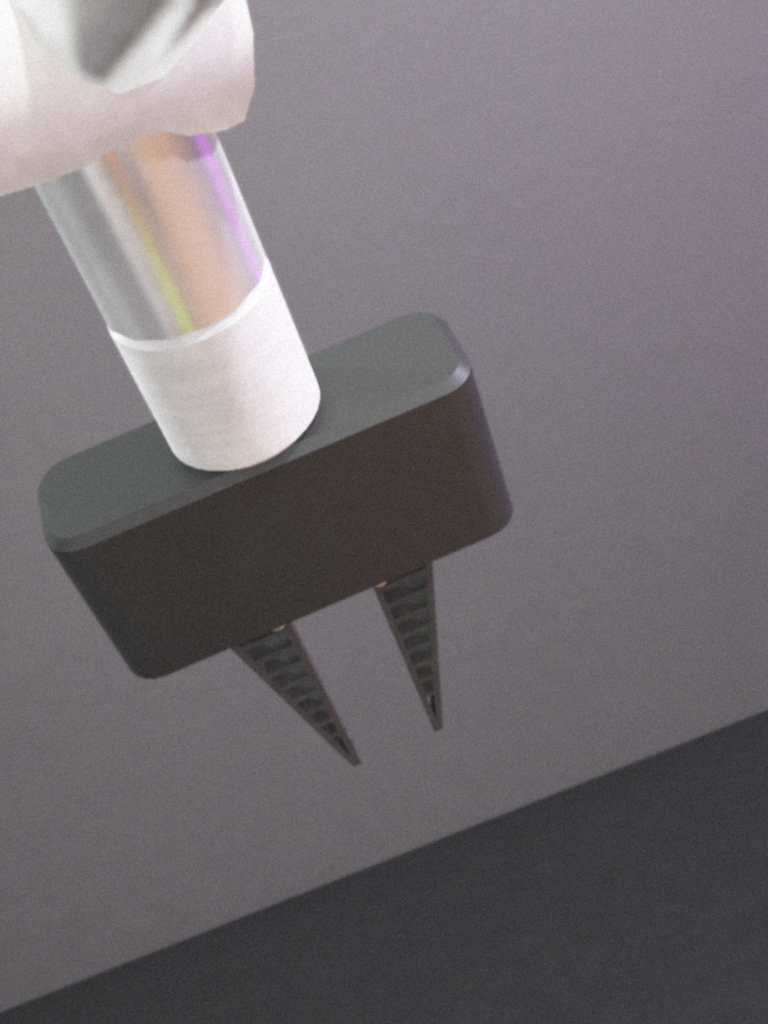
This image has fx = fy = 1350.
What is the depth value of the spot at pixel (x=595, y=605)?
The spot at pixel (x=595, y=605) sits about 2.41 m away.
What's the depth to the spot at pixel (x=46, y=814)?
2.28 m, roughly.
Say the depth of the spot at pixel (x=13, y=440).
Maybe 2.16 m.
